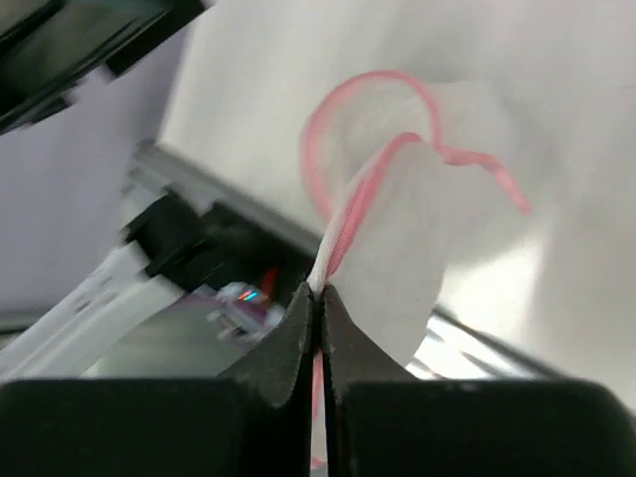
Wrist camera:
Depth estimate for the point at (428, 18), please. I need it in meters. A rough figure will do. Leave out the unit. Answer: 0.42
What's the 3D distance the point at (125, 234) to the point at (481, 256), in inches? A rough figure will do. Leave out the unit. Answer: 13
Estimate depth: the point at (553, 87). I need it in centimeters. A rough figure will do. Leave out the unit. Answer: 35
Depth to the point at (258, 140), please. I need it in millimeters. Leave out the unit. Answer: 556
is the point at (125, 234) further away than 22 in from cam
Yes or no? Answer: no
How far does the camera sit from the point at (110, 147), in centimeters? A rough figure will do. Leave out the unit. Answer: 69
